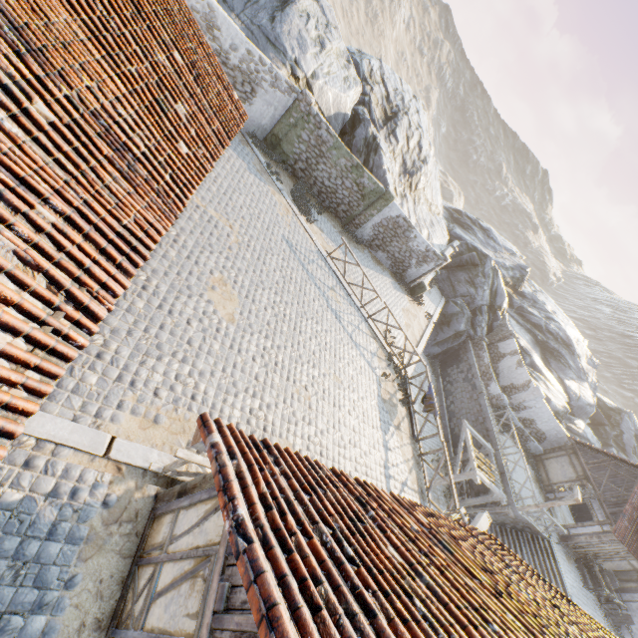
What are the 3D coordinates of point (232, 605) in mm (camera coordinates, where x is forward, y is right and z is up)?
(2775, -750, -2494)

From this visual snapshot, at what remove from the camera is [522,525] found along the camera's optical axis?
18.3 meters

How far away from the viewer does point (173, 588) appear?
3.94 metres

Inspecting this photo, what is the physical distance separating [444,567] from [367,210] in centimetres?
1708

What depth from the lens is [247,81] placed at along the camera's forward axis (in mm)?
13898

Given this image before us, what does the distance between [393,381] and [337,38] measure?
18778 millimetres

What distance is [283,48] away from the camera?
47.6 ft

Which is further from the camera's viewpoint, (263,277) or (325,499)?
(263,277)

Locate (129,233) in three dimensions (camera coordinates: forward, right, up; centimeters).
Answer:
(406, -242, 108)

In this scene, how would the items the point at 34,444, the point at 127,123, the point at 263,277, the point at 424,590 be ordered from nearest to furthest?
the point at 424,590 < the point at 127,123 < the point at 34,444 < the point at 263,277

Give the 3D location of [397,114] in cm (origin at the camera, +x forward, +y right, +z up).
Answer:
(2334, 573, 1499)

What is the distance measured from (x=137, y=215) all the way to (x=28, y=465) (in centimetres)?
402

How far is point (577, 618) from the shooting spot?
16.8 ft

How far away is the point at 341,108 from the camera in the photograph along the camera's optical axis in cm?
1773

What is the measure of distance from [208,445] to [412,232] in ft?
60.7

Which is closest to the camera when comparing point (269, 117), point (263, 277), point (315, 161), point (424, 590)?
point (424, 590)

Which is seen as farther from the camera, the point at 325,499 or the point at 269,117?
the point at 269,117

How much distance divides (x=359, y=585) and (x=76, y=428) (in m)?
5.19

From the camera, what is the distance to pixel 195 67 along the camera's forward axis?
6797mm

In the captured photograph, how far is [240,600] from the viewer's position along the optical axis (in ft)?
8.99

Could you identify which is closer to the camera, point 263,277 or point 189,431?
point 189,431

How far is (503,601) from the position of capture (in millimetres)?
3867

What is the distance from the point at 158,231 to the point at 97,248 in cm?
102
